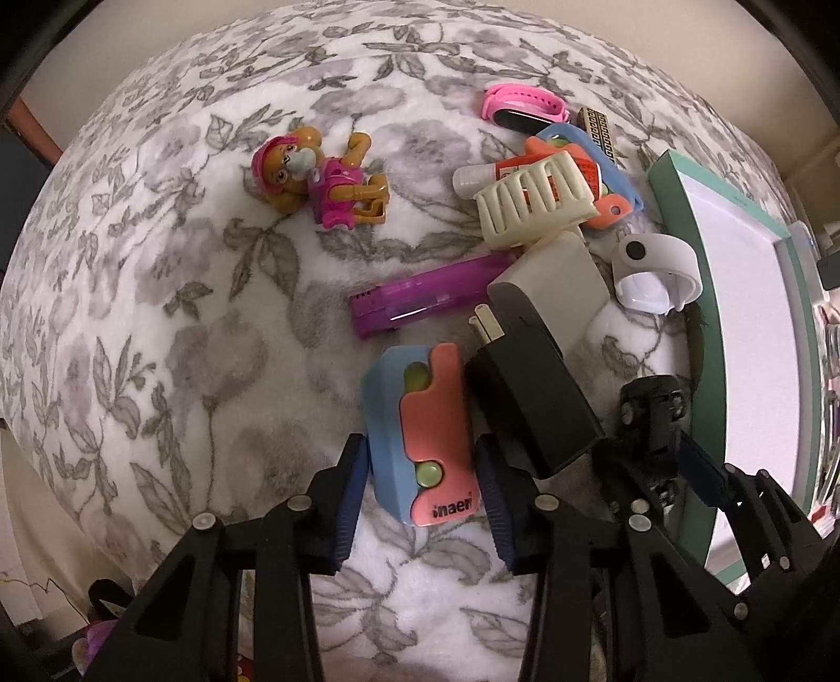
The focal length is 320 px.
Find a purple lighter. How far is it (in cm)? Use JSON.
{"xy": [395, 304], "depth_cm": 13.4}
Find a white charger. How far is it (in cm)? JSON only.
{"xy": [555, 287], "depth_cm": 11.4}
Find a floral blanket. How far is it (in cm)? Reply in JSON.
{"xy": [185, 361], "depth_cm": 13.8}
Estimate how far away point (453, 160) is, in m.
0.16
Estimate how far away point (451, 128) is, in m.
0.16
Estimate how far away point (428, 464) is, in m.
0.11
